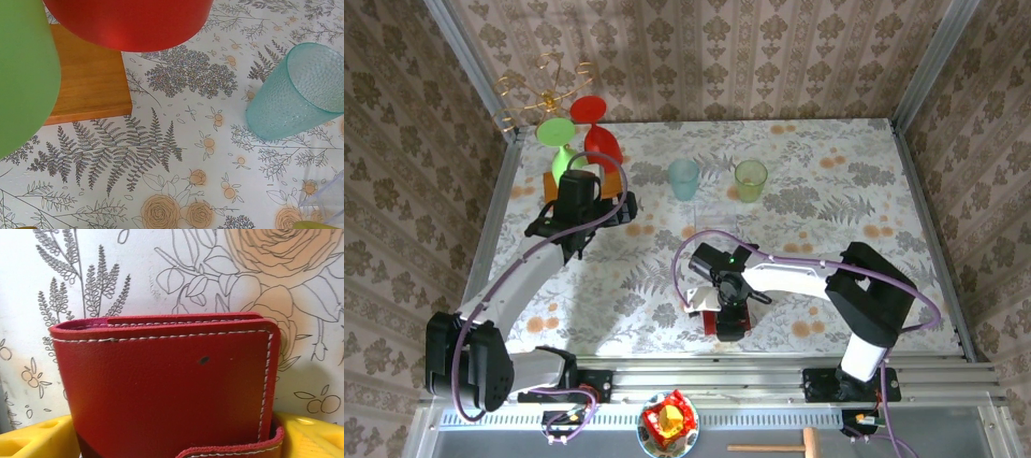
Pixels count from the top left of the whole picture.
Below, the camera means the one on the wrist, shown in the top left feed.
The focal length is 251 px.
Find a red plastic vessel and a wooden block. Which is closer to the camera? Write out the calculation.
Red plastic vessel: pixel (126, 17), depth ≈ 9.2 cm
Wooden block: pixel (88, 81), depth ≈ 26.9 cm
Comparison: 9.2 < 26.9
Answer: red plastic vessel
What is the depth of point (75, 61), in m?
0.275
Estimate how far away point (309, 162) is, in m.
0.306
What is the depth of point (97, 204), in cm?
24.4
